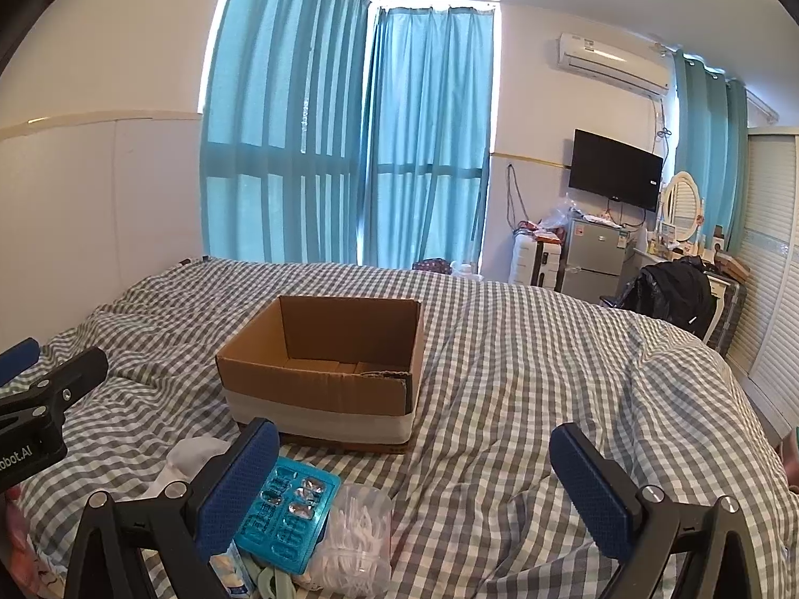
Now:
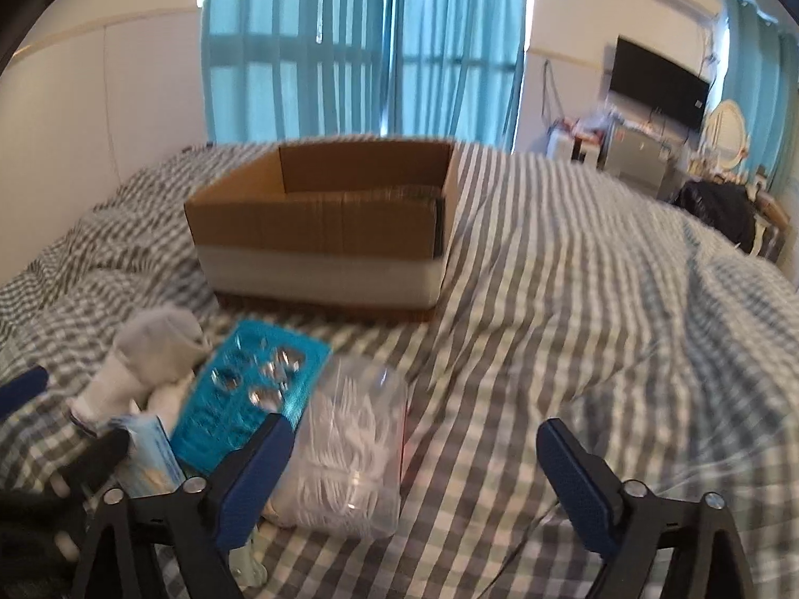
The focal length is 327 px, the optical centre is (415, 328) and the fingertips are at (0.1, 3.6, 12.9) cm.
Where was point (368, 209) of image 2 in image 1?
[360, 383]
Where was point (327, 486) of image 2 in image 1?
[342, 562]
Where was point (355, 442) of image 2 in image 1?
[359, 536]
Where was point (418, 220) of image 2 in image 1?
[394, 391]
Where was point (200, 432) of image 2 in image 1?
[255, 530]
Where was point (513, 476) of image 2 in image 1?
[464, 553]
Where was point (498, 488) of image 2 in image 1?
[454, 561]
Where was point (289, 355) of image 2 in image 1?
[313, 483]
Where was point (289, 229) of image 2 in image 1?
[303, 392]
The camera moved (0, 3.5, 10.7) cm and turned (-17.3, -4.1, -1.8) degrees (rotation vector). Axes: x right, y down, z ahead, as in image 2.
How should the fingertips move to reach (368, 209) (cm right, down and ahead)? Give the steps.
Same point in image 1: (360, 383)
Lens distortion: too large to triangulate
Depth by eye: about 19.6 cm
Right of the camera: about -3.0 cm
Down from the camera: about -7.5 cm
From the fingertips = (right, down, depth) - fingertips = (-3.0, -7.5, 19.6) - (0.1, 3.6, 12.9) = (-3.1, -11.1, 6.7) cm
Between the fingers? no
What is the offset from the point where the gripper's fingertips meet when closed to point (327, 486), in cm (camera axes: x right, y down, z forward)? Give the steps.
Same point in image 1: (342, 562)
Lens distortion: too large to triangulate
Depth by eye: about 13.5 cm
Right of the camera: about -4.1 cm
Down from the camera: about 7.4 cm
From the fingertips = (right, down, depth) - fingertips = (-4.1, 7.4, 13.5) - (0.1, 3.6, 12.9) = (-4.2, 3.8, 0.6) cm
Between the fingers? no
